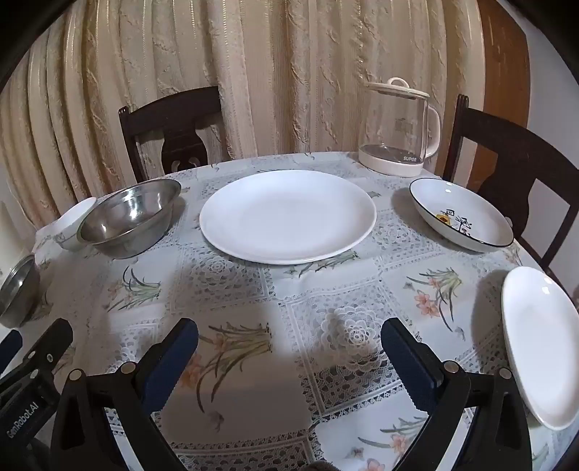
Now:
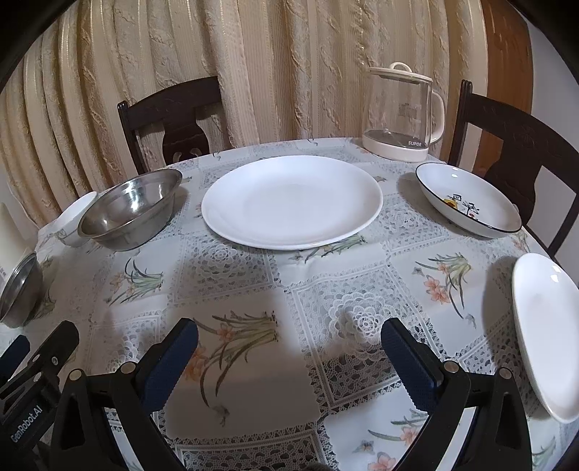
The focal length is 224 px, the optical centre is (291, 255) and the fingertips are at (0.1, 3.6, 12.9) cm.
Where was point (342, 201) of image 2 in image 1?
[336, 217]
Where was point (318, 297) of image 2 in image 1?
[312, 311]
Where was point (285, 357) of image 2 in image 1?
[278, 367]
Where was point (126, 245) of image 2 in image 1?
[124, 252]
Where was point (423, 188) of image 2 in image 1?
[416, 204]
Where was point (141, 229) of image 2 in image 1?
[140, 238]
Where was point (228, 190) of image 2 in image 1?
[226, 202]
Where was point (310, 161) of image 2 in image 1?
[306, 176]
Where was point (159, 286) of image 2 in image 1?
[157, 295]
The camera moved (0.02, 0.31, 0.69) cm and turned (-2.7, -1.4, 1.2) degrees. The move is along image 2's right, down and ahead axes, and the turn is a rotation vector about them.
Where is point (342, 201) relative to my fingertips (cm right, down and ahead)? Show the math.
In image 1: (336, 217)
Lens distortion: small
With the camera's turn undone = (336, 217) rotated by (2.7, 1.4, -1.2) degrees = (341, 205)
Shift in y = 205 - 201 = 4 px, too small to triangulate
Depth ≈ 27.0 cm
Right of the camera ≈ 6.4 cm
Down from the camera ≈ -6.7 cm
Offset = (right, down, depth) - fingertips = (6.4, -6.7, 27.0) - (0.1, 3.6, 12.9) = (6.3, -10.3, 14.1) cm
Between the fingers? no
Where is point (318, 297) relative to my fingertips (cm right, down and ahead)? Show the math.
In image 1: (312, 311)
Lens distortion: small
With the camera's turn undone = (312, 311) rotated by (2.7, 1.4, -1.2) degrees = (318, 300)
Shift in y = 300 - 297 = 3 px, too small to triangulate
Depth ≈ 17.2 cm
Right of the camera ≈ 2.2 cm
Down from the camera ≈ 3.4 cm
Offset = (right, down, depth) - fingertips = (2.2, 3.4, 17.2) - (0.1, 3.6, 12.9) = (2.1, -0.2, 4.3) cm
Between the fingers? no
